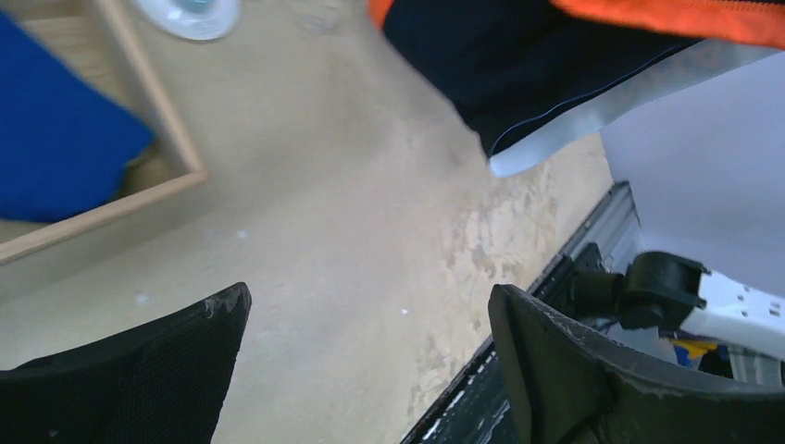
| the pale wooden divided box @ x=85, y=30 left or right of hand | Left |
| the pale wooden divided box distance along gripper axis | 15.0 centimetres |
